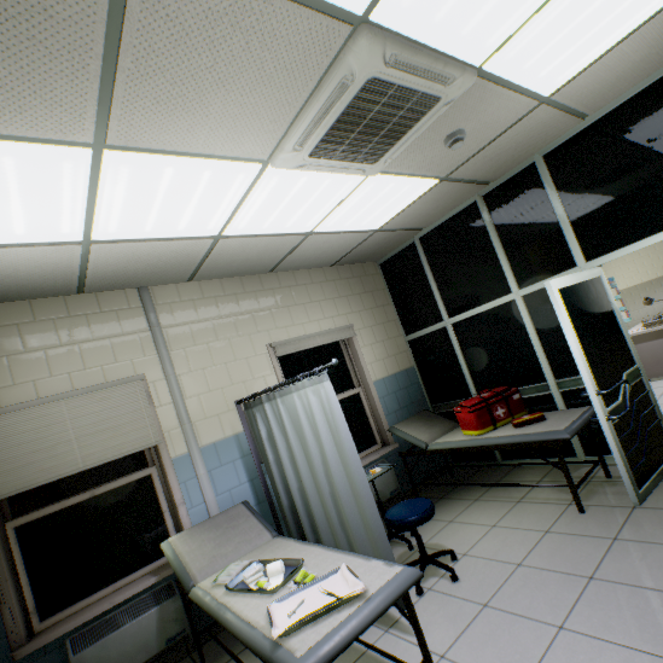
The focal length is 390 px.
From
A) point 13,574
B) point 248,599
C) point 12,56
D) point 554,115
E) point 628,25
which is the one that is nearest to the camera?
point 12,56

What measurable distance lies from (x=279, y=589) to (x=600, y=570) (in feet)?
6.98

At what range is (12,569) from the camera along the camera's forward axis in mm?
2787

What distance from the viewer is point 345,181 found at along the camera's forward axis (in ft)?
10.7

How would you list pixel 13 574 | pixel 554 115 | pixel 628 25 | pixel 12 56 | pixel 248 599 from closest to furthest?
pixel 12 56, pixel 248 599, pixel 628 25, pixel 13 574, pixel 554 115

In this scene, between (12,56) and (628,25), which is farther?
(628,25)

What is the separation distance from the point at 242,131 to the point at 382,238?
2.97 meters

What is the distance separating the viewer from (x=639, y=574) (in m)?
2.36

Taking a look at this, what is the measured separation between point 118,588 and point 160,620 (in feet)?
1.46

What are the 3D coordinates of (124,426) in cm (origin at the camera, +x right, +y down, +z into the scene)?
(-183, 85, 337)

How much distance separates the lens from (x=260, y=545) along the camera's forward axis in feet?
10.1

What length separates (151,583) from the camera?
3072mm

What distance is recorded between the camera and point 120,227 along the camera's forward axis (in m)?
2.75

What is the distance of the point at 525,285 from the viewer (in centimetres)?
439

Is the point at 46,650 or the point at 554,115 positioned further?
the point at 554,115

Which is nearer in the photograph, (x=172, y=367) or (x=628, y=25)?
(x=628, y=25)

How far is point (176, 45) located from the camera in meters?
1.66

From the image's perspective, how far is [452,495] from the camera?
4.59m

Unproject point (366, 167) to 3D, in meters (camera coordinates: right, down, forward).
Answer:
(0.26, -1.23, 3.00)

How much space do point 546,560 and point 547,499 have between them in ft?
3.47

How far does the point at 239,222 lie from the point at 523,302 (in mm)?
3214

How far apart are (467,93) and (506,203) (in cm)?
202

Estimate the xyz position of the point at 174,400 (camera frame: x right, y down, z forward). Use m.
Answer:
(-1.51, 0.67, 3.68)
